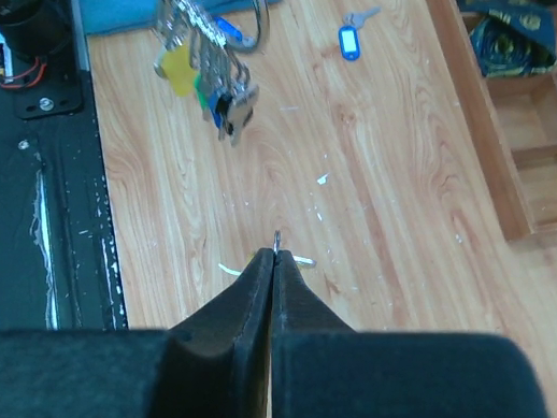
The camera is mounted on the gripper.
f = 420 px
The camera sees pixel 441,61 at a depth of 50.7cm.
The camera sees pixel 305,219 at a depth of 44.5cm.
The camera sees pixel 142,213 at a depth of 44.2cm.
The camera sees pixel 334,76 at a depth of 49.6cm.
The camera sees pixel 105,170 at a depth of 45.4cm.
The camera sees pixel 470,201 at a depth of 45.7cm.
